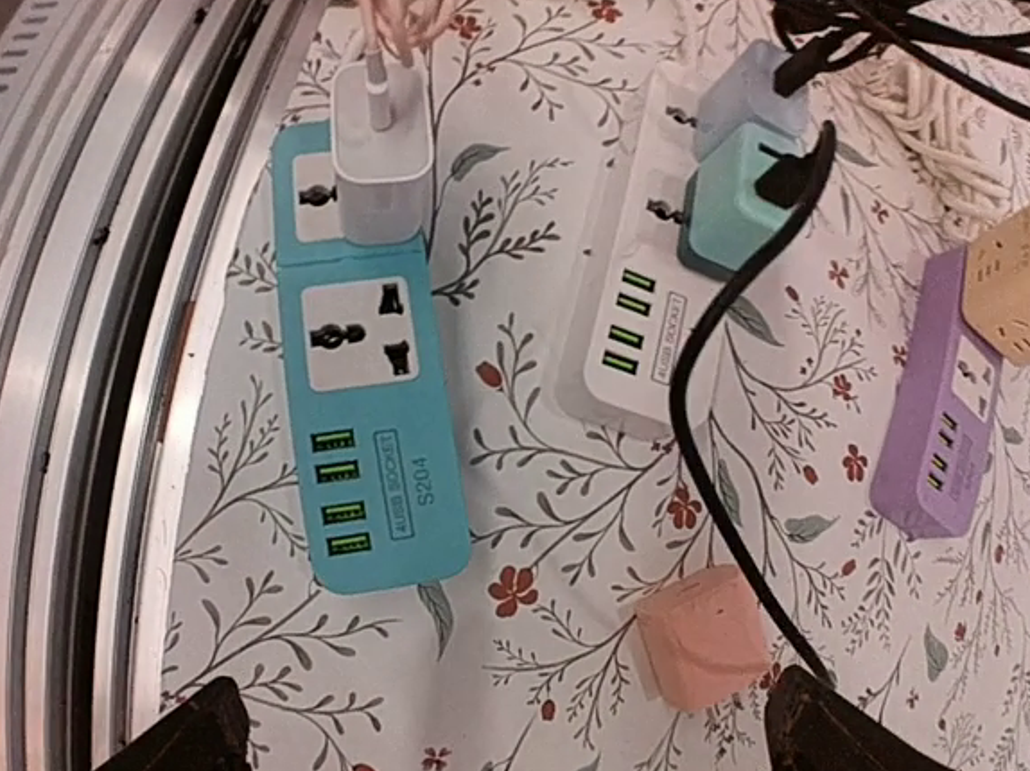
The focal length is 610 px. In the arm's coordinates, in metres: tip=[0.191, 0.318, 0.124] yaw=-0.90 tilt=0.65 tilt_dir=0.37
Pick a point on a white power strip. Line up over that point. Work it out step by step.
White power strip: at (637, 305)
Where the gripper would land: (434, 613)
Error right in the picture ≈ 0.068 m
Error up in the picture ≈ 0.103 m
Picture right, in the arm's axes = (cos(yaw), sin(yaw)) = (cos(-0.90), sin(-0.90)) = (0.622, -0.783)
Picture up, in the arm's axes = (-sin(yaw), cos(yaw)) = (0.783, 0.622)
Move = error right × picture right + error up × picture up = 0.068 × (0.622, -0.783) + 0.103 × (0.783, 0.622) = (0.123, 0.011) m
New position = tip + move = (0.191, 0.318) + (0.123, 0.011) = (0.314, 0.329) m
Distance to move = √(0.123² + 0.011²) = 0.123 m
Lined up to begin with (within 0.02 m)? 0.123 ≥ 0.02, so no
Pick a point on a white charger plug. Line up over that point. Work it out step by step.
White charger plug: at (383, 169)
Where the gripper would land: (434, 613)
Error right in the picture ≈ -0.021 m
Error up in the picture ≈ 0.123 m
Picture right, in the arm's axes = (cos(yaw), sin(yaw)) = (cos(-0.90), sin(-0.90)) = (0.622, -0.783)
Picture up, in the arm's axes = (-sin(yaw), cos(yaw)) = (0.783, 0.622)
Move = error right × picture right + error up × picture up = -0.021 × (0.622, -0.783) + 0.123 × (0.783, 0.622) = (0.083, 0.093) m
New position = tip + move = (0.191, 0.318) + (0.083, 0.093) = (0.274, 0.411) m
Distance to move = √(0.083² + 0.093²) = 0.125 m
Lined up to begin with (within 0.02 m)? 0.125 ≥ 0.02, so no
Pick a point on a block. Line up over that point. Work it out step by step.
Block: at (702, 635)
Where the gripper would land: (434, 613)
Error right in the picture ≈ 0.088 m
Error up in the picture ≈ -0.011 m
Picture right, in the arm's axes = (cos(yaw), sin(yaw)) = (cos(-0.90), sin(-0.90)) = (0.622, -0.783)
Picture up, in the arm's axes = (-sin(yaw), cos(yaw)) = (0.783, 0.622)
Move = error right × picture right + error up × picture up = 0.088 × (0.622, -0.783) + (-0.011) × (0.783, 0.622) = (0.046, -0.076) m
New position = tip + move = (0.191, 0.318) + (0.046, -0.076) = (0.237, 0.242) m
Distance to move = √(0.046² + (-0.076)²) = 0.089 m
Lined up to begin with (within 0.02 m)? 0.089 ≥ 0.02, so no
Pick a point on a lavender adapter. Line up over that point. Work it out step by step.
Lavender adapter: at (933, 456)
Where the gripper would land: (434, 613)
Error right in the picture ≈ 0.218 m
Error up in the picture ≈ 0.046 m
Picture right, in the arm's axes = (cos(yaw), sin(yaw)) = (cos(-0.90), sin(-0.90)) = (0.622, -0.783)
Picture up, in the arm's axes = (-sin(yaw), cos(yaw)) = (0.783, 0.622)
Move = error right × picture right + error up × picture up = 0.218 × (0.622, -0.783) + 0.046 × (0.783, 0.622) = (0.172, -0.142) m
New position = tip + move = (0.191, 0.318) + (0.172, -0.142) = (0.363, 0.176) m
Distance to move = √(0.172² + (-0.142)²) = 0.223 m
Lined up to begin with (within 0.02 m)? 0.223 ≥ 0.02, so no
